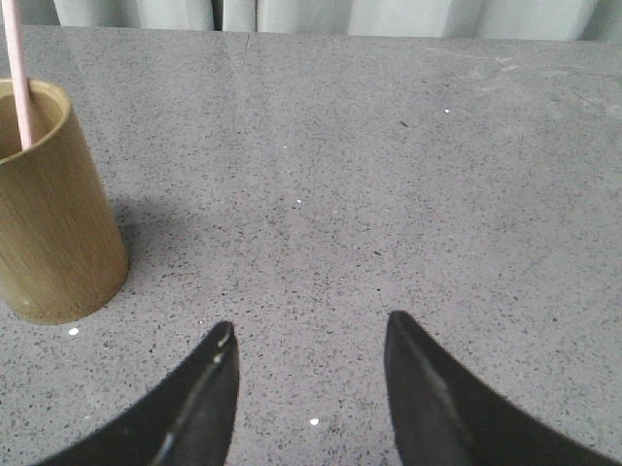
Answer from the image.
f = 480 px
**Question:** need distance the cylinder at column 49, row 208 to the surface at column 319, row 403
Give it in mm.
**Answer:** 180 mm

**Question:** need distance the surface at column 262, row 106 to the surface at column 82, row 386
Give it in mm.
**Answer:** 311 mm

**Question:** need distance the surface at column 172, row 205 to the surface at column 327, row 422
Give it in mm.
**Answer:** 207 mm

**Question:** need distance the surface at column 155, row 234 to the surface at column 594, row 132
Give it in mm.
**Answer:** 424 mm

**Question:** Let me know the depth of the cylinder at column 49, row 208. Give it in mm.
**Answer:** 244 mm

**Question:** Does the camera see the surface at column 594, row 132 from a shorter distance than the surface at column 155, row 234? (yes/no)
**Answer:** no

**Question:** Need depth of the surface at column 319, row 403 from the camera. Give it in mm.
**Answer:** 278 mm

